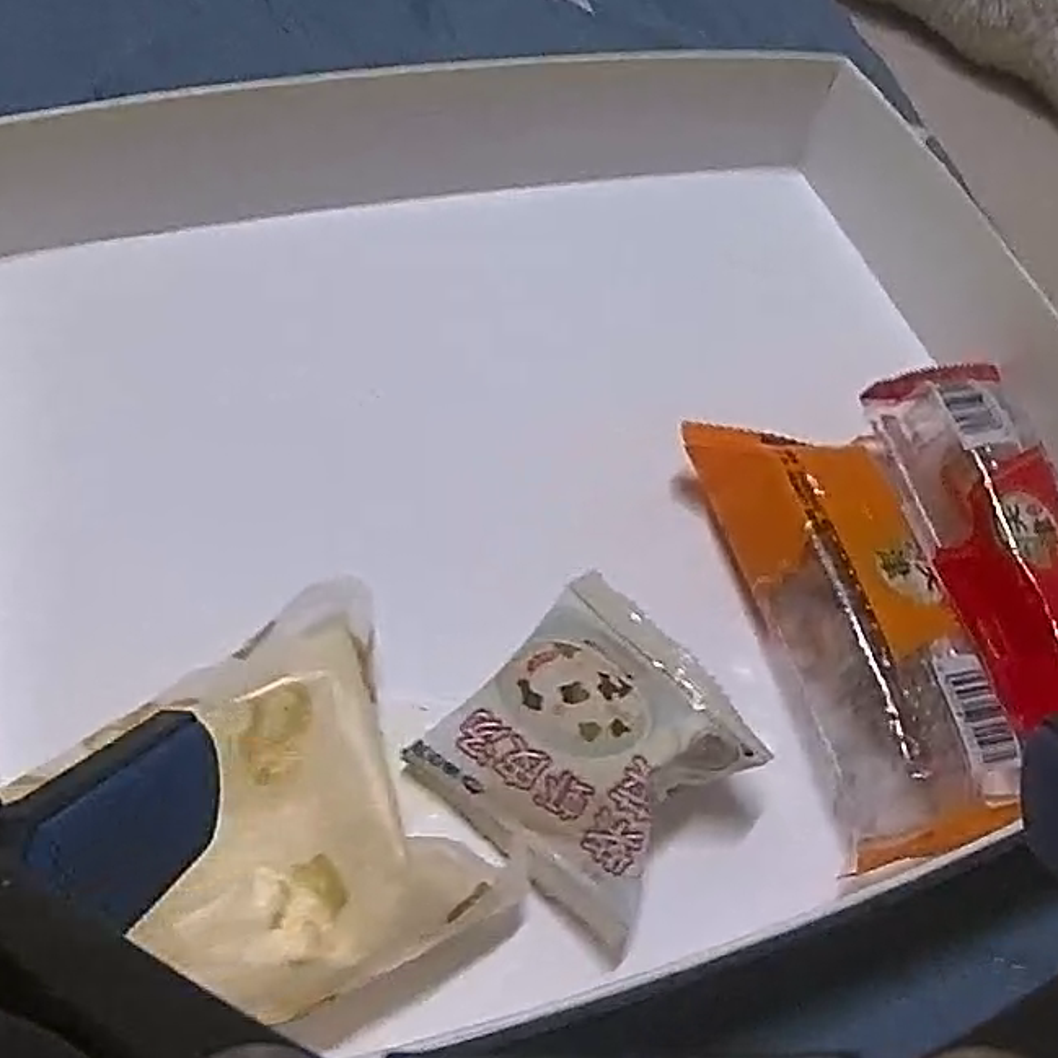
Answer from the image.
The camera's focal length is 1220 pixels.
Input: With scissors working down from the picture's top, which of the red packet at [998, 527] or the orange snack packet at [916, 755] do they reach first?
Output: The red packet
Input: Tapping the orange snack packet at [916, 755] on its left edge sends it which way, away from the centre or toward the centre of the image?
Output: Away from the centre
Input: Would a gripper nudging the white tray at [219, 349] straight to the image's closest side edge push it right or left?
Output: Left
